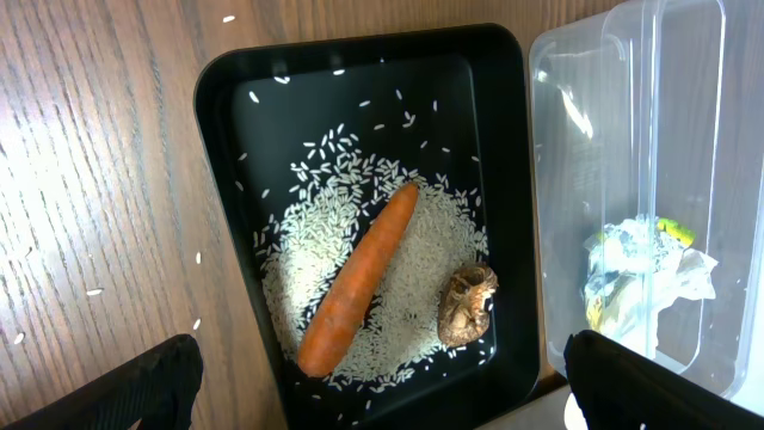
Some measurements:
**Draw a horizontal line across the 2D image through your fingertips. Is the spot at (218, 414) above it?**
No

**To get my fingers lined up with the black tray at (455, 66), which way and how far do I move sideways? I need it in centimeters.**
Right: 4.7 cm

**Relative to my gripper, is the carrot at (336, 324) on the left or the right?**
Left

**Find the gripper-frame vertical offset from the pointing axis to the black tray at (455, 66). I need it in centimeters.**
Up: 4.8 cm

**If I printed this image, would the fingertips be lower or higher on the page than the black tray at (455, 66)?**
Lower

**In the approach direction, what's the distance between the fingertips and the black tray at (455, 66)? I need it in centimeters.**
20.5 cm

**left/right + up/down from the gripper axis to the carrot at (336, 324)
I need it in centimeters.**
Left: 2.9 cm / down: 9.0 cm

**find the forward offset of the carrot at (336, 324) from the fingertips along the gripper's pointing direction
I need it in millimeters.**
111 mm

